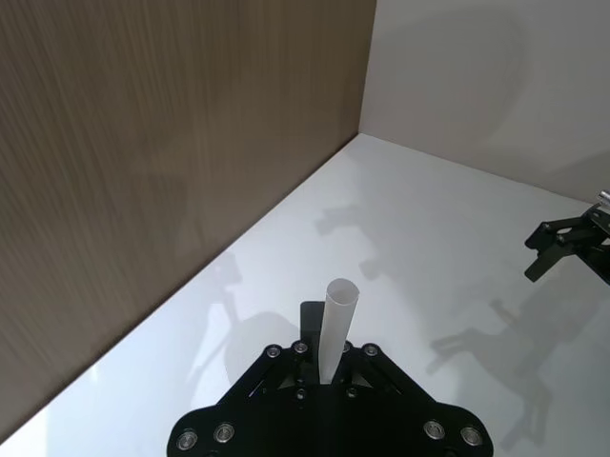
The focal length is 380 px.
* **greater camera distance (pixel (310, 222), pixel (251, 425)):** pixel (310, 222)
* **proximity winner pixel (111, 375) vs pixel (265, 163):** pixel (111, 375)
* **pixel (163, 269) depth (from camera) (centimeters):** 43
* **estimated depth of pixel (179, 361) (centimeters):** 40
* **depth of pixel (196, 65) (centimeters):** 36
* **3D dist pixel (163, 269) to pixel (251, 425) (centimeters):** 34
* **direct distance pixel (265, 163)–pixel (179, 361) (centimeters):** 28
